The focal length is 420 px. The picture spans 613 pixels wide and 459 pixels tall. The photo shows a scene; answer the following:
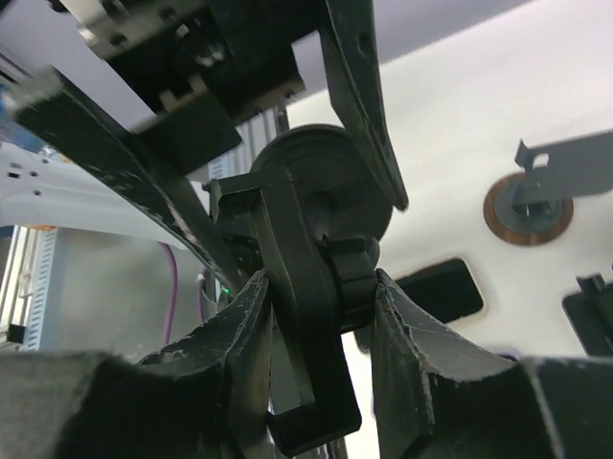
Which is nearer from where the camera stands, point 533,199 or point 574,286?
point 533,199

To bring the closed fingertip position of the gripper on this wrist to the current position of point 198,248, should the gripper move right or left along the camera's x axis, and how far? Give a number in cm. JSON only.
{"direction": "left", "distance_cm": 5.4}

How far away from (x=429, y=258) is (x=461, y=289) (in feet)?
0.18

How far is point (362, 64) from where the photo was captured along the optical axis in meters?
0.17

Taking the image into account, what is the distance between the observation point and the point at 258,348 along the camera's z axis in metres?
0.10

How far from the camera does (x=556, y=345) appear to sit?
395 millimetres

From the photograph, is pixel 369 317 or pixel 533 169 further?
pixel 533 169

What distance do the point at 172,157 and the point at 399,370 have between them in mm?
161

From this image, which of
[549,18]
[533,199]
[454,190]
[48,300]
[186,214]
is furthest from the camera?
[48,300]

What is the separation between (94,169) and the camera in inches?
6.46

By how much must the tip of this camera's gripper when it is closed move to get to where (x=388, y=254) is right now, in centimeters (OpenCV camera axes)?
(9.6, 1.4, 35.9)

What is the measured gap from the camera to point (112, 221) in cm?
40.7

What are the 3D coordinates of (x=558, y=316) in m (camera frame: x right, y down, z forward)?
(0.256, 0.089, 0.404)

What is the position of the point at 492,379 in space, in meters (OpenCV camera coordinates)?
(0.019, 0.016, 0.042)

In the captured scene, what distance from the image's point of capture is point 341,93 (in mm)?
189

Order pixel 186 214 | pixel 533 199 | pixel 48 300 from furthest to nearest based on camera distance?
pixel 48 300
pixel 533 199
pixel 186 214

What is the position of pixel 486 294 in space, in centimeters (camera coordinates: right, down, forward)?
(19.7, 7.1, 44.2)

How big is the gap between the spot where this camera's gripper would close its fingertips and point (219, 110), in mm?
99

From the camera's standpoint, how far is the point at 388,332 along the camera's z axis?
9.6 cm

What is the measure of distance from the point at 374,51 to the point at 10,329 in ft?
2.50

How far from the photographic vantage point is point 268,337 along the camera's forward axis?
116 mm

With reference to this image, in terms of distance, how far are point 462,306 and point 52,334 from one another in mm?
641

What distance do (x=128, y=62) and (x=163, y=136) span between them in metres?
0.04

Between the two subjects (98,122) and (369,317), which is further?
(98,122)

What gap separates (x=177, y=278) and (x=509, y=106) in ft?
1.72

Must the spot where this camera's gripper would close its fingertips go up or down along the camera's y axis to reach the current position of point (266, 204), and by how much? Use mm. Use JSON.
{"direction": "up", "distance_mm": 25}

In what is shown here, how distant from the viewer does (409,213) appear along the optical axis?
20.40 inches
